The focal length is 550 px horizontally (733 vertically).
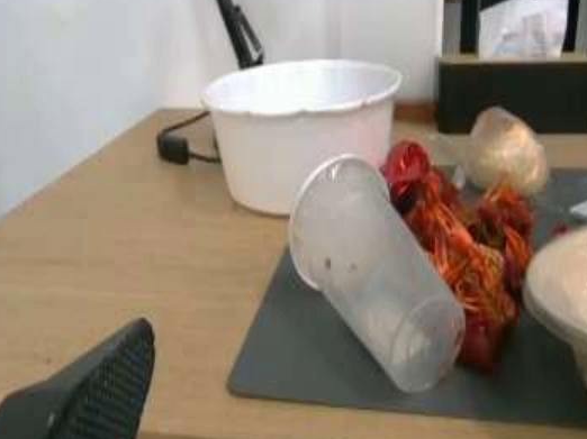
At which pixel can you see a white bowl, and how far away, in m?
(303, 129), 0.531 m

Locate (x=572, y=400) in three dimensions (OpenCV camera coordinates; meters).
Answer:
(0.174, 0.084, 0.322)

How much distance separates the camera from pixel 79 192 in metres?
0.683

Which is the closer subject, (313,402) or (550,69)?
(313,402)

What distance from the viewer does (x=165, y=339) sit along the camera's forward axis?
415mm

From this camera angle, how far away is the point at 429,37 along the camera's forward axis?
0.826m

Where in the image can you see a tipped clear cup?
(377, 268)

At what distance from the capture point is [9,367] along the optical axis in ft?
1.305

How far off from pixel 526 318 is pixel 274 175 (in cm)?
26.7

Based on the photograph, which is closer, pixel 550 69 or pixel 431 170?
pixel 431 170

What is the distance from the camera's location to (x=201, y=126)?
34.26 inches

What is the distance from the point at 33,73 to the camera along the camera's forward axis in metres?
1.036

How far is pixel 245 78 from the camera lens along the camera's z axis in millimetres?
699

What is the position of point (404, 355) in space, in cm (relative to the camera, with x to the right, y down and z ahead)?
(6.8, 6.2, 32.5)

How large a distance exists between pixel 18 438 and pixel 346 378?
0.949 ft

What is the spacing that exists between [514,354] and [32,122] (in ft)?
3.181

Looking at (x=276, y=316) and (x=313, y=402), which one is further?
(x=276, y=316)

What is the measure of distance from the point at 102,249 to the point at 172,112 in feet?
1.479

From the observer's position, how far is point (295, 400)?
343mm
